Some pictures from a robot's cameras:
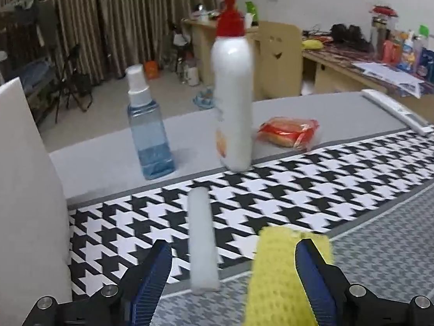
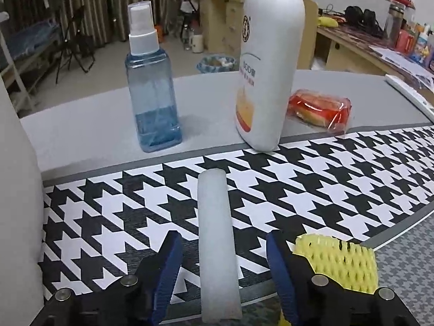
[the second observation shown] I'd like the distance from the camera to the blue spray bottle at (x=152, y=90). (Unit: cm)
Close to 16.8 cm.
